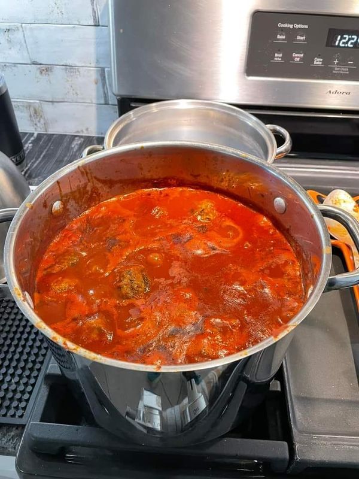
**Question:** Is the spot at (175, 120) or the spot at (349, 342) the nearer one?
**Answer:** The spot at (349, 342) is nearer.

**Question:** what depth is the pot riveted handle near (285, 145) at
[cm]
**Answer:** It's roughly 86.8cm from the lens.

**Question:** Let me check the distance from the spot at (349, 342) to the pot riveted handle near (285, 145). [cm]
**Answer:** Looks like 28.7cm.

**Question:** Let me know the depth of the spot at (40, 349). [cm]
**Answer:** I'd say 76.4cm.

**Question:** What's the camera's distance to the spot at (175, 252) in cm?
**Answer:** Somewhere near 76.9cm.

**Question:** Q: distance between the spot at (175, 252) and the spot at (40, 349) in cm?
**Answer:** My estimate is 20.4cm.

